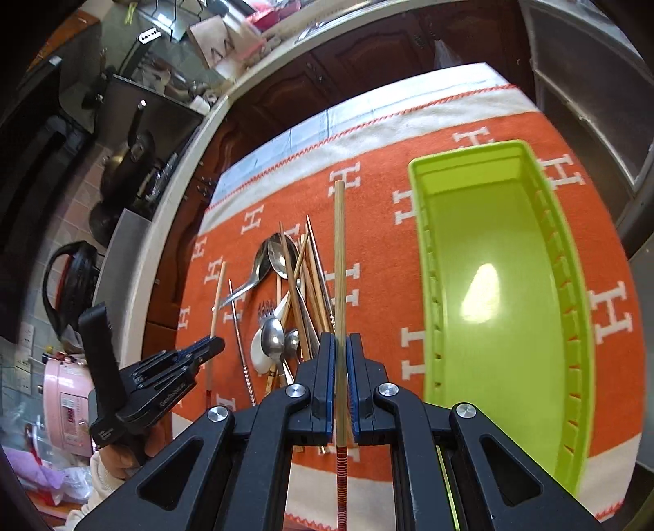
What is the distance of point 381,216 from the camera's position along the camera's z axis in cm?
26.4

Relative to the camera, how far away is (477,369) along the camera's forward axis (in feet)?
0.544

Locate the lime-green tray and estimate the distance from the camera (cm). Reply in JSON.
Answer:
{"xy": [424, 245], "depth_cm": 18.4}

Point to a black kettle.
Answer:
[69,278]

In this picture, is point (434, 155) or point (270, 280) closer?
point (434, 155)

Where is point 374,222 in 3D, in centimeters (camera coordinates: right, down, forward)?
(3.9, -6.2, 26.7)

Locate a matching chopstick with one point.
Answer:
(339, 252)

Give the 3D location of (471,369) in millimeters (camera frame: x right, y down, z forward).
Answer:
(104, 70, 169)

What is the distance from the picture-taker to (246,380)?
28.1cm

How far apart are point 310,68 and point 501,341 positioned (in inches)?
35.84

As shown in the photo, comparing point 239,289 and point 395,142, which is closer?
point 395,142

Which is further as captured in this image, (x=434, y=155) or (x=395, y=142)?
(x=395, y=142)

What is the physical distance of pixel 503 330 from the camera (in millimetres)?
165

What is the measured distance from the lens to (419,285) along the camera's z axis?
21.8 cm

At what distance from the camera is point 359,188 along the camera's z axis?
29.5 cm

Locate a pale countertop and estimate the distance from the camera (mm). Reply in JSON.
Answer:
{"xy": [163, 212], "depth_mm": 478}

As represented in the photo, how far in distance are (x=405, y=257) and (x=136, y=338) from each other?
0.524 m

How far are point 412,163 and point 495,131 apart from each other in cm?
14.1

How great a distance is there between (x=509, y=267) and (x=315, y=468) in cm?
26.2

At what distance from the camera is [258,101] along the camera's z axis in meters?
0.733

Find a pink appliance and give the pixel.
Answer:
(64, 405)

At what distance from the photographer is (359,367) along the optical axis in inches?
3.52
